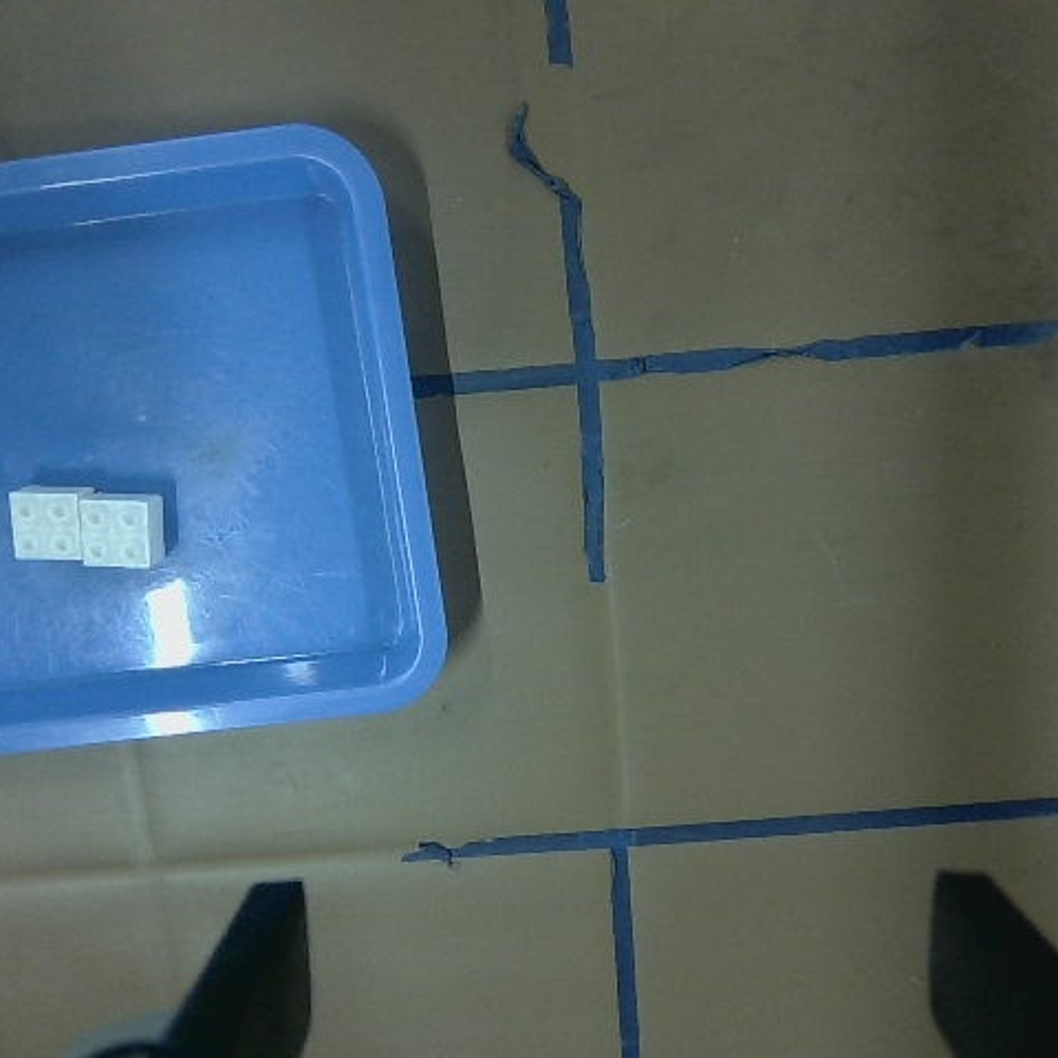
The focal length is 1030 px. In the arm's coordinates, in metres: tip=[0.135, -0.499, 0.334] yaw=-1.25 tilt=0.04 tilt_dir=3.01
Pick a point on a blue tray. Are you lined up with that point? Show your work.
Blue tray: at (153, 318)
Spot straight below the gripper: (577, 546)
Offset right in the picture ~ -0.195 m
Offset up in the picture ~ 0.112 m
Picture right, in the arm's axes = (cos(yaw), sin(yaw)) = (cos(-1.25), sin(-1.25)) = (0.315, -0.949)
Picture up, in the arm's axes = (-sin(yaw), cos(yaw)) = (0.949, 0.315)
Move = offset right * picture right + offset up * picture up = -0.195 * (0.315, -0.949) + 0.112 * (0.949, 0.315) = (0.045, 0.220) m
New position = tip + move = (0.135, -0.499) + (0.045, 0.220) = (0.180, -0.279) m
Distance to move = sqrt(0.045**2 + 0.220**2) = 0.225 m
Lined up (within 0.02 m)? 0.225 >= 0.02, so no
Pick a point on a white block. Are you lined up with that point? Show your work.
White block: at (124, 534)
Spot straight below the gripper: (577, 546)
Offset right in the picture ~ -0.211 m
Offset up in the picture ~ 0.013 m
Picture right, in the arm's axes = (cos(yaw), sin(yaw)) = (cos(-1.25), sin(-1.25)) = (0.315, -0.949)
Picture up, in the arm's axes = (-sin(yaw), cos(yaw)) = (0.949, 0.315)
Move = offset right * picture right + offset up * picture up = -0.211 * (0.315, -0.949) + 0.013 * (0.949, 0.315) = (-0.054, 0.204) m
New position = tip + move = (0.135, -0.499) + (-0.054, 0.204) = (0.081, -0.295) m
Distance to move = sqrt((-0.054)**2 + 0.204**2) = 0.211 m
Lined up (within 0.02 m)? 0.211 >= 0.02, so no
